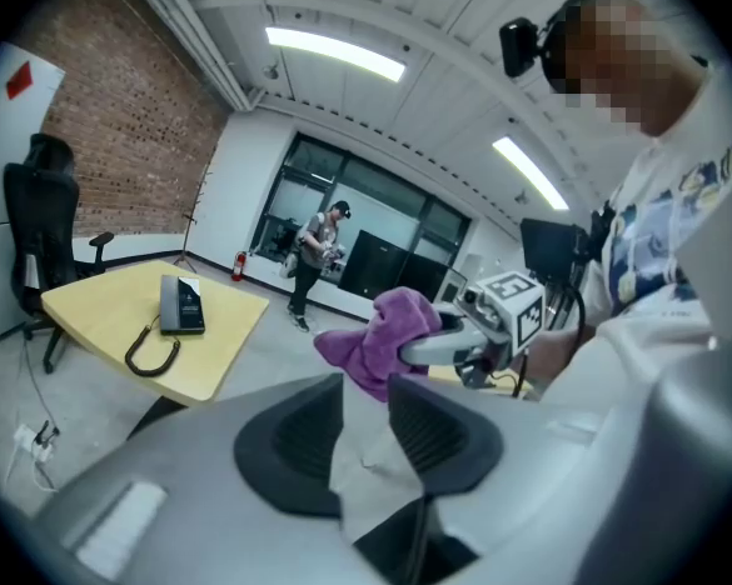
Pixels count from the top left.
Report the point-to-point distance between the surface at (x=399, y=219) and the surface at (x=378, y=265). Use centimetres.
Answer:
207cm
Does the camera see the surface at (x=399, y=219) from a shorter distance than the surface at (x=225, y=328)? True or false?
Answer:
False
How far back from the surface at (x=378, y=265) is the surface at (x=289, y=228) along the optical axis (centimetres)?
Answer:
143cm
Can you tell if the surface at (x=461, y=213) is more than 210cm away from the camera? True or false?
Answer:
True
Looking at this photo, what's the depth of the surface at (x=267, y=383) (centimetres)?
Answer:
113cm
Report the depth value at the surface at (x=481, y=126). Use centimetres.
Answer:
136cm
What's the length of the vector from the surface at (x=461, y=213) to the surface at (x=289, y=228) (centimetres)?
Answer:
303cm
